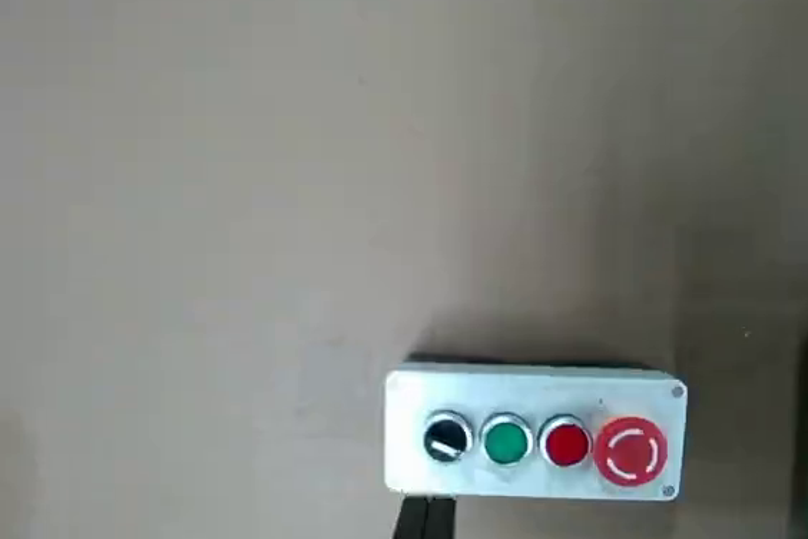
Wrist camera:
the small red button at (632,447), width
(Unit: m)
Maybe 0.038 m.

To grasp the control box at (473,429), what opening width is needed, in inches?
I'd say 2.9 in.

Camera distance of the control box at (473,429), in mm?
The control box at (473,429) sits about 316 mm away.

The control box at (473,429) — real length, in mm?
close to 170 mm

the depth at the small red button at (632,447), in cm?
I'd estimate 29.8 cm.

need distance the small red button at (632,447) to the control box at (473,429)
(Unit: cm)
Close to 8.7 cm.

